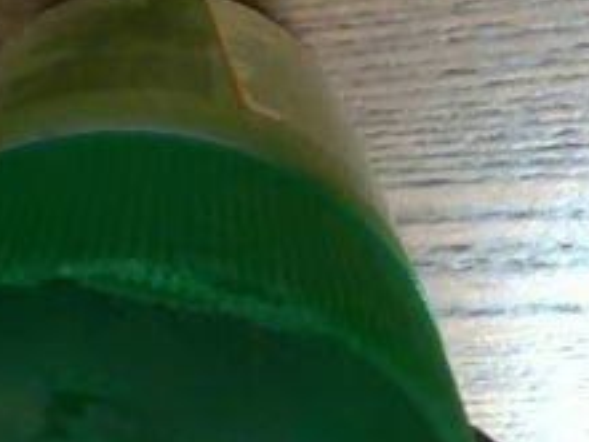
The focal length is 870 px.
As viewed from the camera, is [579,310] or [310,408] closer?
[310,408]

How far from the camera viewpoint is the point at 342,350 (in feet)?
0.221

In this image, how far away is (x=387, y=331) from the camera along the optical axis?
72 millimetres

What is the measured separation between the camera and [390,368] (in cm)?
6.8

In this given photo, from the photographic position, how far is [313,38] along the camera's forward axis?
145 millimetres

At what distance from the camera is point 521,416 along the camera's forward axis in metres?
0.188

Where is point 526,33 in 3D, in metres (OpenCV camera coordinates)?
(0.036, -0.031, 0.149)

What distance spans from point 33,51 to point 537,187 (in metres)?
0.092

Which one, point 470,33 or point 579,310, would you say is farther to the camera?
point 579,310

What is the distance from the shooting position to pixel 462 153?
159 mm

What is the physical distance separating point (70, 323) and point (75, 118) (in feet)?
0.091

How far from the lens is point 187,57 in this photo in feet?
0.344

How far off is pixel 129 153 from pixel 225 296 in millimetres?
20

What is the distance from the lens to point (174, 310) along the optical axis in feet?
0.212

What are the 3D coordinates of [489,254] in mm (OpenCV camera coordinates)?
(34, 6, 169)

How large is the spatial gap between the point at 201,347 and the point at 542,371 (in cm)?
13.0

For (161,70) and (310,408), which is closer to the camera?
(310,408)

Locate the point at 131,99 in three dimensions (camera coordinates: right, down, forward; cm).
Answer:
(-1.7, -1.3, 8.9)

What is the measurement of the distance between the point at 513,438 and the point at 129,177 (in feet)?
0.452

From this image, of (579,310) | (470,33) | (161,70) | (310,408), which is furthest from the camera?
(579,310)

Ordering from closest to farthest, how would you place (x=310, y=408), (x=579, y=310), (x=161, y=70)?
(x=310, y=408), (x=161, y=70), (x=579, y=310)

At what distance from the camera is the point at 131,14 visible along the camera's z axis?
0.121 meters
